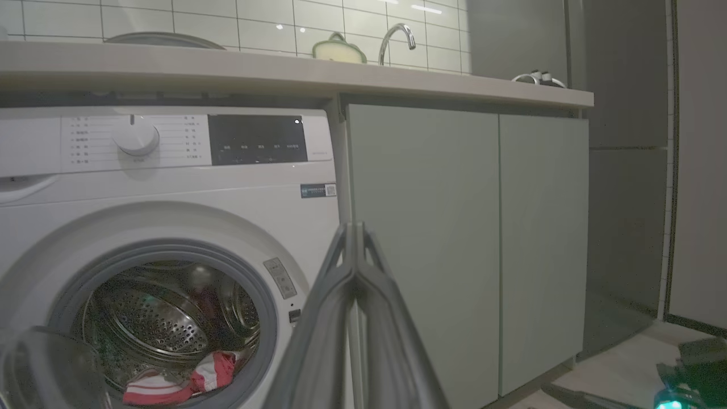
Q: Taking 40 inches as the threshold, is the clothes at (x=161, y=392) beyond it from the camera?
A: No
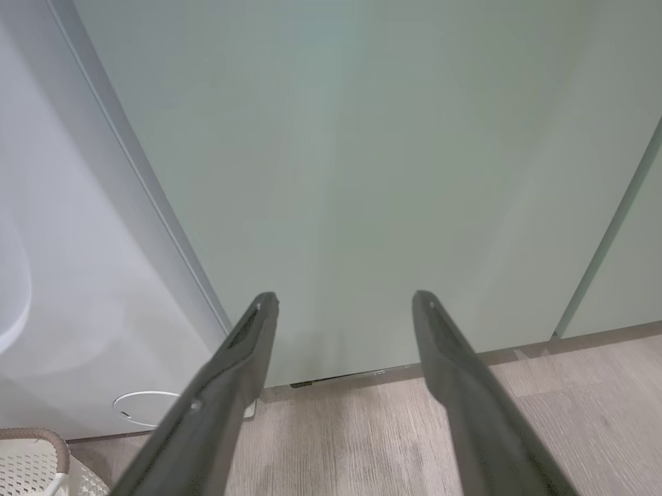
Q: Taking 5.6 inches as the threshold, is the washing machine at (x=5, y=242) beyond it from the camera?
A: Yes
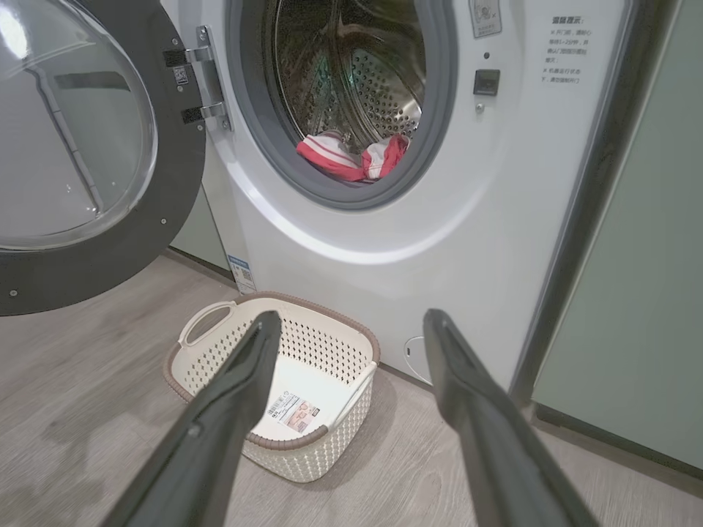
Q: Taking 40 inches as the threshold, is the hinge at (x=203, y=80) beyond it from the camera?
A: No
